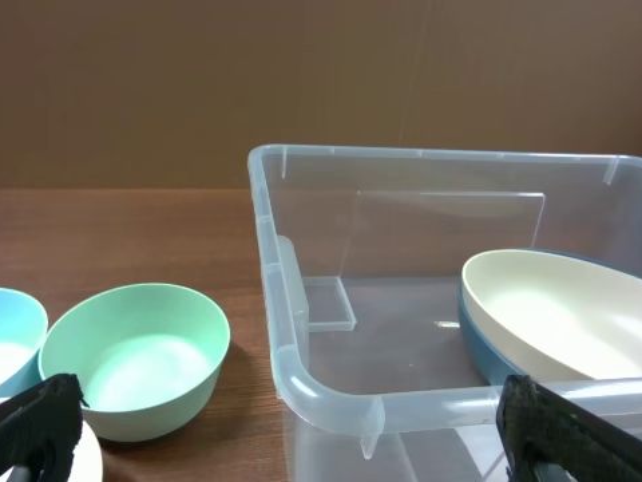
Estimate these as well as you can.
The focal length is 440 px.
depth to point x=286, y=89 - 0.55 m
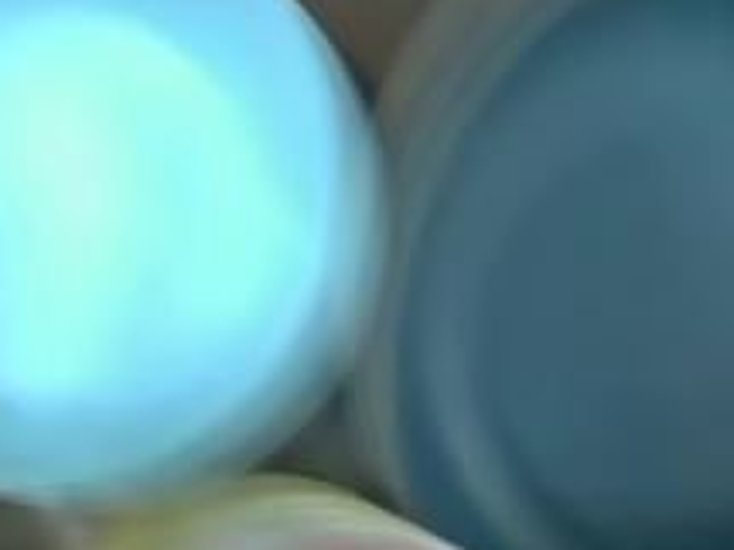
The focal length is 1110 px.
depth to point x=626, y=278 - 0.30 m
